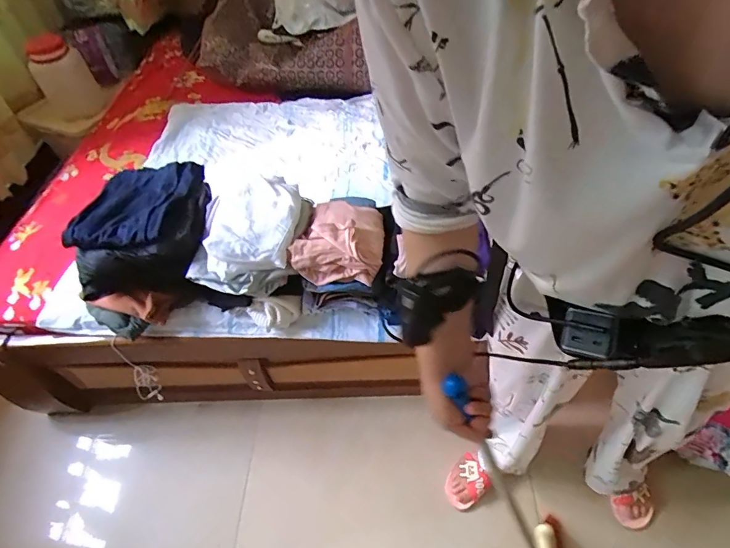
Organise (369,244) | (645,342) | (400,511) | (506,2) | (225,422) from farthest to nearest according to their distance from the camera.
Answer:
(225,422)
(400,511)
(369,244)
(645,342)
(506,2)

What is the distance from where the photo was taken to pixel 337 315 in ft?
3.223

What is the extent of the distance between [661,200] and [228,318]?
921 millimetres

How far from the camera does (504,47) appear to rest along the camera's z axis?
8.58 inches

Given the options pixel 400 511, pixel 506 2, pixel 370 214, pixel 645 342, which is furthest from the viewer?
pixel 400 511

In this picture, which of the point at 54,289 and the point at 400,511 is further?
the point at 400,511

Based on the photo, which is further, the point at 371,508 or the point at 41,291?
the point at 371,508

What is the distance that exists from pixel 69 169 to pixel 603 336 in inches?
61.76

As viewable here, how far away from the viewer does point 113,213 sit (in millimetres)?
901

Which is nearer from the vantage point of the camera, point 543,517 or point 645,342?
point 645,342

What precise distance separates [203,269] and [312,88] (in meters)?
0.943

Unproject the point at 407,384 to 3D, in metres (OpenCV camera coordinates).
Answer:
(0.128, 0.330, 1.200)

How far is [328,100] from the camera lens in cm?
154.0

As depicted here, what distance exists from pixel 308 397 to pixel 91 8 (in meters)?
1.670

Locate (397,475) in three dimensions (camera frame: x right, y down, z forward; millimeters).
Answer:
(100, 612, 1224)

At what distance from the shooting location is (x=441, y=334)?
1.546ft

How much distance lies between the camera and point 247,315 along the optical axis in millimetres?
992

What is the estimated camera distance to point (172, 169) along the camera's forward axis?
1.028 metres

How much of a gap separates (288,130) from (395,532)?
135.4cm

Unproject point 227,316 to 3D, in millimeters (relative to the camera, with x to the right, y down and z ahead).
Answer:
(-338, 104, 987)

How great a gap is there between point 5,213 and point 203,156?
0.919 metres

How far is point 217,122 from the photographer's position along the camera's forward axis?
1.522 meters

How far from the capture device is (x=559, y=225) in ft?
0.900
